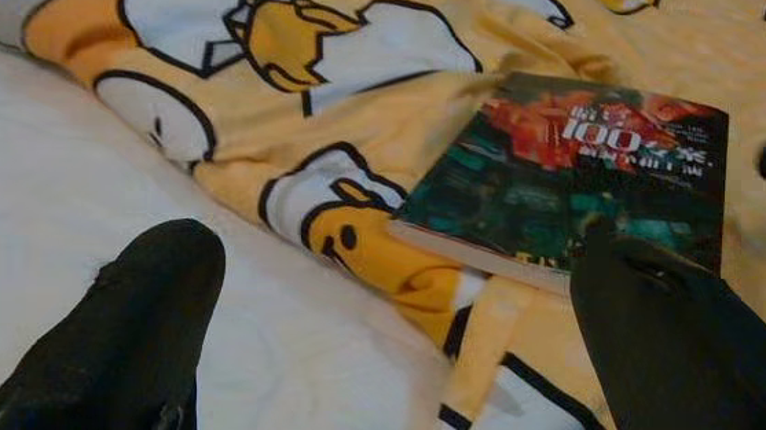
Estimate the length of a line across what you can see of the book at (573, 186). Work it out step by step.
Actual size ≈ 13.8 cm
Edge pixels: (432, 167), (722, 208)
Size in the image = √((722 - 432)² + (208 - 167)²) = 293 px
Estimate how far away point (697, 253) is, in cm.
23.7
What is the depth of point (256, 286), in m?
0.283
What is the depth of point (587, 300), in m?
0.094
